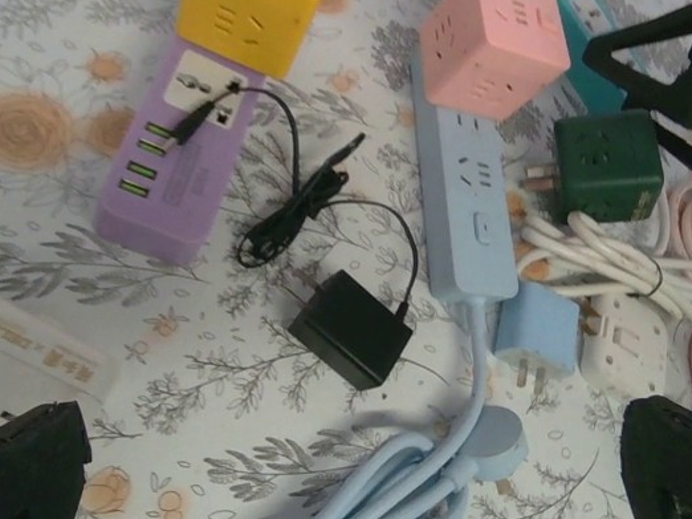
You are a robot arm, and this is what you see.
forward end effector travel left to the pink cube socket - 239 mm
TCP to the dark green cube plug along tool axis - 261 mm
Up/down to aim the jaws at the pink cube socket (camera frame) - up
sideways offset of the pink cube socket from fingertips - 74 mm to the right
